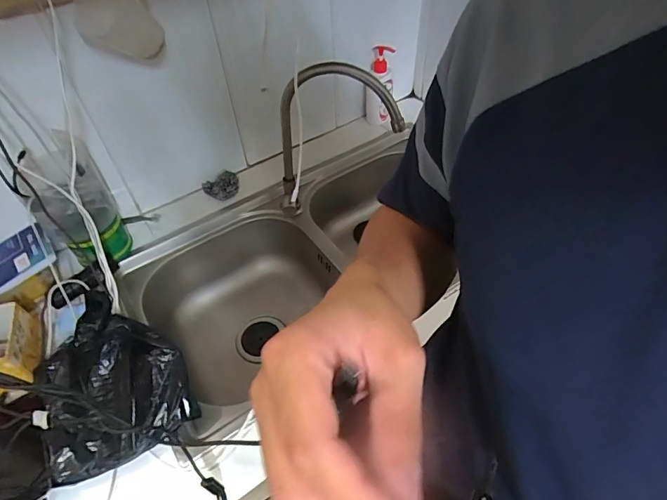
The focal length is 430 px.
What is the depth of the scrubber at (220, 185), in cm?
90.7
